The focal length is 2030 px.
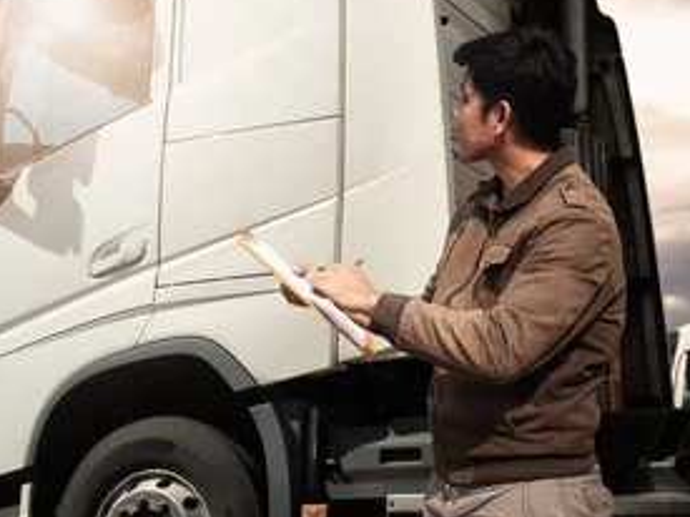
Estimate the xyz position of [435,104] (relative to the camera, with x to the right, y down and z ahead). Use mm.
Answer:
(363, -619, 8129)

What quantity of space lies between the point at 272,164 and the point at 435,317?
4.90 meters

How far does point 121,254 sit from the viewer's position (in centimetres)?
898

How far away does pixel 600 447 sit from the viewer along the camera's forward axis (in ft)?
27.3

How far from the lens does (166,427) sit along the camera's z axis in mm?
8888

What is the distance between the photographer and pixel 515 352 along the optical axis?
364 centimetres

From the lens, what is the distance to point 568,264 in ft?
12.2

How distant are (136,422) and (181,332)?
1.86ft

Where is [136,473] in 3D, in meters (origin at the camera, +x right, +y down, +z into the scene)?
(-0.92, 0.95, 8.97)

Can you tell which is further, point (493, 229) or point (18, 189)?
point (18, 189)

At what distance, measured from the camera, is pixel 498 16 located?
933cm

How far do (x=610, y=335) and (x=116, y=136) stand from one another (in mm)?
5484

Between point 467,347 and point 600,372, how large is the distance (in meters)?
0.33

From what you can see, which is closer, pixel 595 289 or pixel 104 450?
pixel 595 289

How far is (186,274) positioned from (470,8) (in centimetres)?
171

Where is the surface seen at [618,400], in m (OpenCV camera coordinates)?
(1.25, 0.65, 9.29)

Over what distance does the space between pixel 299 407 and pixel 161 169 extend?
4.06 ft

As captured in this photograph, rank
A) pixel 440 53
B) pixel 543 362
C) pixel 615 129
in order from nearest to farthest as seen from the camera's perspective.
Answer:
pixel 543 362, pixel 440 53, pixel 615 129

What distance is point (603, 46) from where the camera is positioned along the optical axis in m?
9.86

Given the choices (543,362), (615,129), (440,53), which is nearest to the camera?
(543,362)

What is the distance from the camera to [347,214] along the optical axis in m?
8.29

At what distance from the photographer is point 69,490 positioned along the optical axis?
913 centimetres
